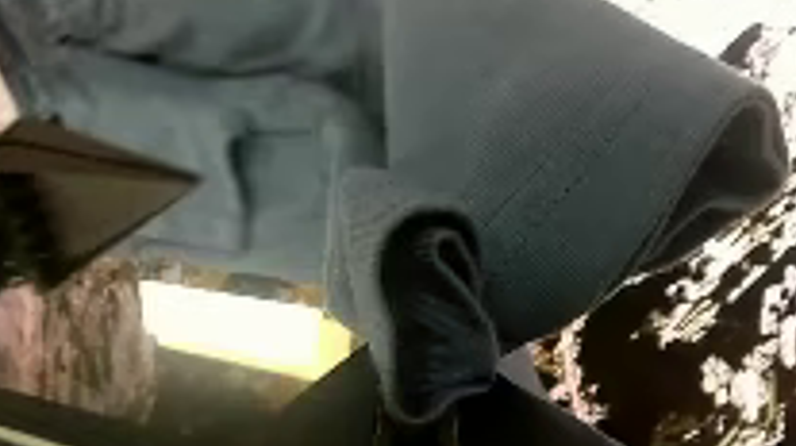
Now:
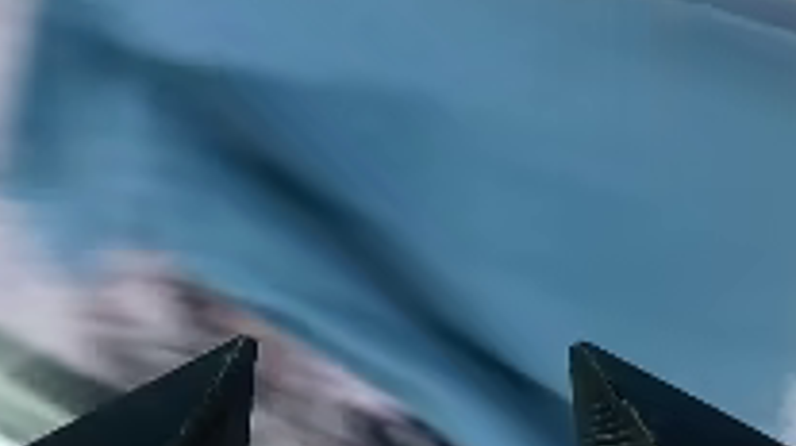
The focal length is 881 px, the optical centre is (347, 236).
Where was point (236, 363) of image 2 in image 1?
on the gripper
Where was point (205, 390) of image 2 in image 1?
on the gripper
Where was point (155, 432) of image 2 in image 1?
on the gripper
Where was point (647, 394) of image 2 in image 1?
on the gripper
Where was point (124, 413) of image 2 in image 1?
on the gripper
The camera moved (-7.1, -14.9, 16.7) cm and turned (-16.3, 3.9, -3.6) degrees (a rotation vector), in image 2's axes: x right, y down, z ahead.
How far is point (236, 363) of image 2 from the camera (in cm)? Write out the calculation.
Same point in image 1: it moves with the camera, so can't triangulate
Estimated depth ≈ 15.7 cm
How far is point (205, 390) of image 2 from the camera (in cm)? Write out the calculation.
Same point in image 1: it moves with the camera, so can't triangulate
Estimated depth ≈ 14.3 cm
